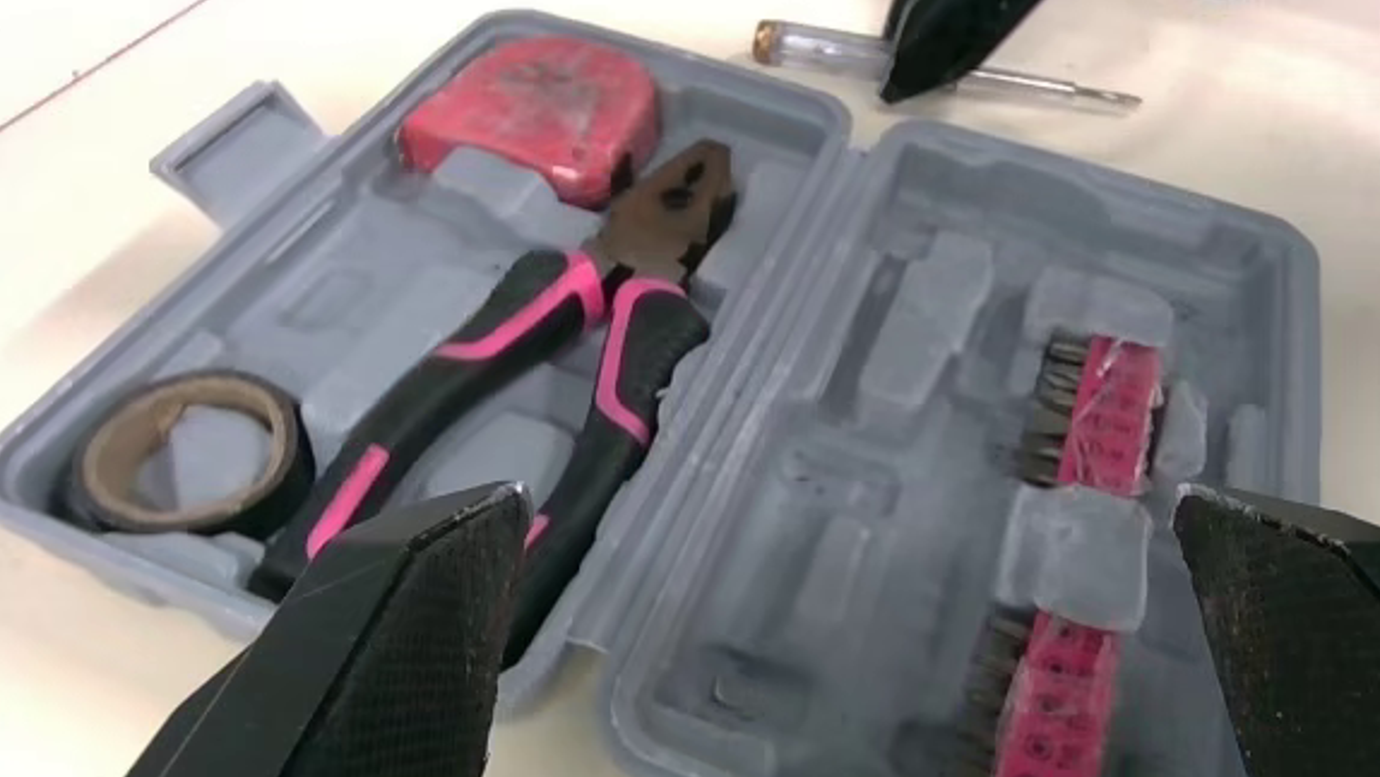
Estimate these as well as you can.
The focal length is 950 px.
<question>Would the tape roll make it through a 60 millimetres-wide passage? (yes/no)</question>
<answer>yes</answer>
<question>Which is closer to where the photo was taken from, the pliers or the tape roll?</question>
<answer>the tape roll</answer>
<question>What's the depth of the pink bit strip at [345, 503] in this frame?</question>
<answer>roughly 184 millimetres</answer>
